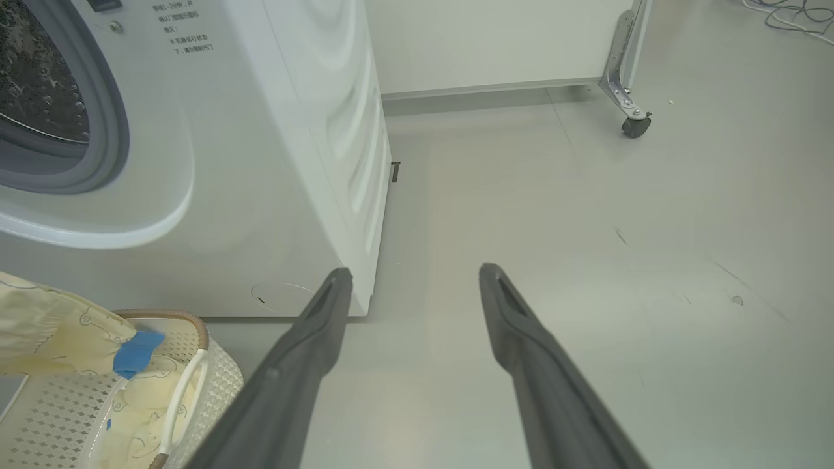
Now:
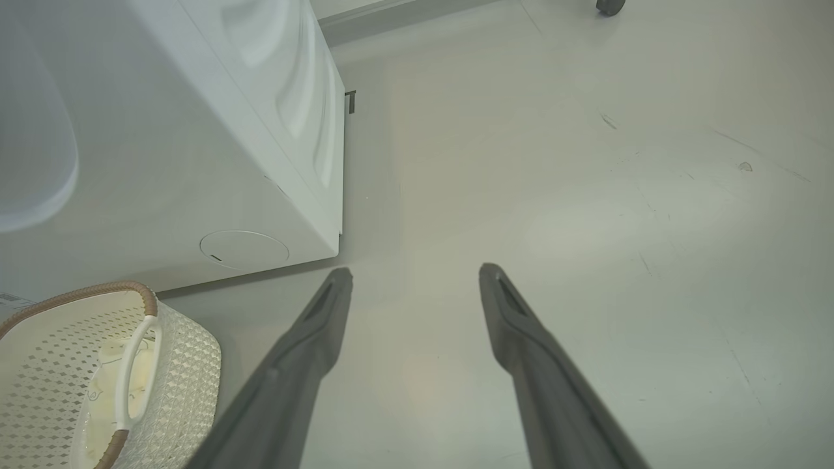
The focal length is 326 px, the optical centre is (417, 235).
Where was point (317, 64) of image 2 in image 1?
[377, 143]
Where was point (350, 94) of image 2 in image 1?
[395, 164]
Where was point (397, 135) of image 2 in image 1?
[432, 211]
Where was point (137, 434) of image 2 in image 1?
[172, 458]
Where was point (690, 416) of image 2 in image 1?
out of view
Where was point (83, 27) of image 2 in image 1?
[237, 133]
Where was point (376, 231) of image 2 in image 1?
[402, 298]
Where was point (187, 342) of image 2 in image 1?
[223, 376]
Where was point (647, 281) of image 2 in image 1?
[643, 393]
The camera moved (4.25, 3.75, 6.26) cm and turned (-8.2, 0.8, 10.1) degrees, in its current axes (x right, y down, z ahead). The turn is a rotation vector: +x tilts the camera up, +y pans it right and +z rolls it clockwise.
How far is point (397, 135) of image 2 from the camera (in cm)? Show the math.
Same point in image 1: (432, 211)
Lens distortion: small
With the camera's turn undone = (432, 211) rotated by (8.2, -0.8, -10.1) degrees = (419, 162)
Disparity in y = 162 - 135 = 27 px
Pixels from centre = 162 - 235 = -73 px
Depth = (focal length × move down - pixels from centre × move ahead) / disparity = (326 × 3.75 - (-73) × 6.26) / 27 = (1222.5 - (-456.98)) / 27 = 1679.48 / 27 = 62.2 cm
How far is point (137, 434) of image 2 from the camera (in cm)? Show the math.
Same point in image 1: (172, 458)
Lens distortion: too large to triangulate
Depth by eye ≈ 28.6 cm
